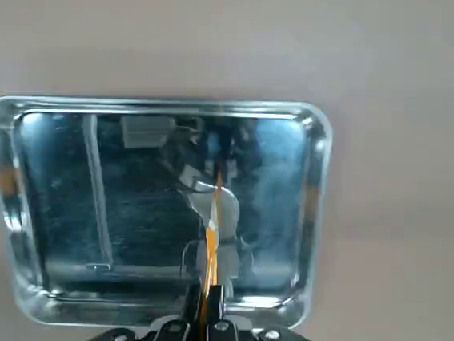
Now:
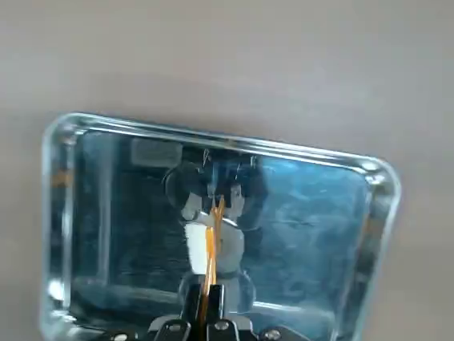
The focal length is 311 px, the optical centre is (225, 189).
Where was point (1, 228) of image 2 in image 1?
out of view
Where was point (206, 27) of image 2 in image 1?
out of view
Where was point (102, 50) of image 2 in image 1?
[21, 29]
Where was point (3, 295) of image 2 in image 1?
out of view
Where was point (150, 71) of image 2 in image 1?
[73, 45]
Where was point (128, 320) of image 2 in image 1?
[101, 289]
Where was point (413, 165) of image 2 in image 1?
[349, 108]
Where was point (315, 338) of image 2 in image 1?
[277, 285]
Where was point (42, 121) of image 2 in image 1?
out of view
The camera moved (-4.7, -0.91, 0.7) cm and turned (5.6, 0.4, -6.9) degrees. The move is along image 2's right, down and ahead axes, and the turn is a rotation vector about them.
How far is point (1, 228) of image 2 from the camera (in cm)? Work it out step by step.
In image 1: out of view, so can't triangulate
Estimated depth ≈ 26.8 cm
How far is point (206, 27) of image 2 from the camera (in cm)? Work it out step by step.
In image 1: out of view, so can't triangulate
Estimated depth ≈ 23.0 cm
